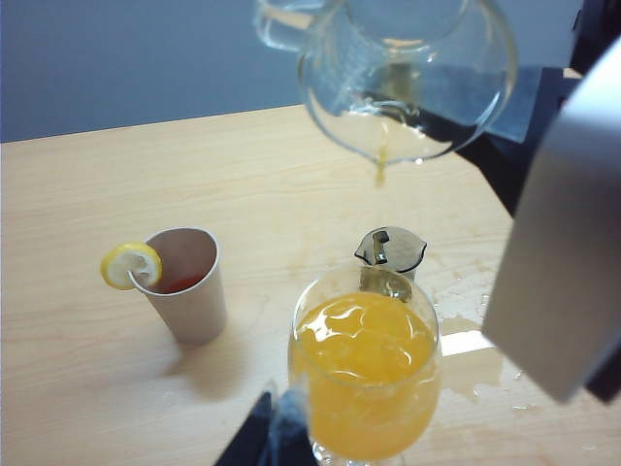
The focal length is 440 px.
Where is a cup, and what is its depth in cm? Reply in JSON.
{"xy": [186, 296], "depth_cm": 35.1}
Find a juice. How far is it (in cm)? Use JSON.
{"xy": [380, 415], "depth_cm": 20.6}
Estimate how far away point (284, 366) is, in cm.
40.0
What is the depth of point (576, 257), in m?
0.064
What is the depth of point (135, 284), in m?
0.352
